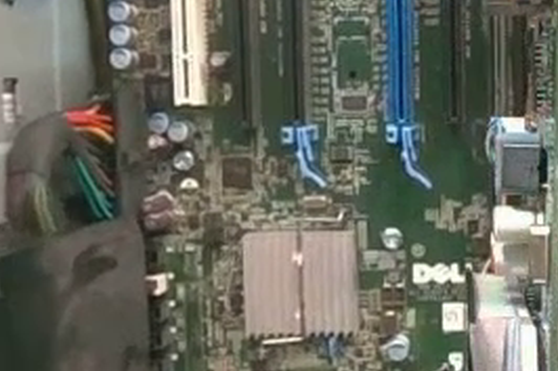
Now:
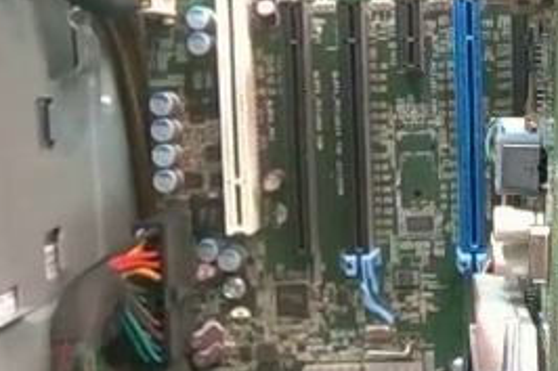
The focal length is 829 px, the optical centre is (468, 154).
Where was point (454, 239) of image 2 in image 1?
[385, 117]
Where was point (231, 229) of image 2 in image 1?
[179, 100]
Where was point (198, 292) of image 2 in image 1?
[150, 163]
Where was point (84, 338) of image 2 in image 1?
[36, 170]
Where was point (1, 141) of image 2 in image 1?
out of view
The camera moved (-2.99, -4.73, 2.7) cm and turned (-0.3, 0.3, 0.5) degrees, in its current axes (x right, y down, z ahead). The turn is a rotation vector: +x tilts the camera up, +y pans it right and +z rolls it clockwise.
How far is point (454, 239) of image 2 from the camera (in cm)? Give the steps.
Same point in image 1: (385, 117)
Lens distortion: small
With the camera's turn undone = (385, 117) rotated by (0.3, -0.3, -0.5) degrees = (380, 113)
Disparity in y = 113 - 239 = -126 px
Pixels from centre = 113 - 154 = -41 px
Depth = (focal length * move down - pixels from centre * move ahead) / disparity = (829 * (-4.73) - (-41) * 2.7) / (-126) = (-3921.17 - (-110.7)) / (-126) = -3810.47 / (-126) = 30.2 cm
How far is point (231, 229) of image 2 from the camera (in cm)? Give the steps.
Same point in image 1: (179, 100)
Lens distortion: small
With the camera's turn undone = (179, 100) rotated by (0.3, -0.3, -0.5) degrees = (174, 98)
Disparity in y = 98 - 229 = -131 px
Pixels from centre = 98 - 154 = -56 px
Depth = (focal length * move down - pixels from centre * move ahead) / disparity = (829 * (-4.73) - (-56) * 2.7) / (-131) = (-3921.17 - (-151.2)) / (-131) = -3769.97 / (-131) = 28.8 cm
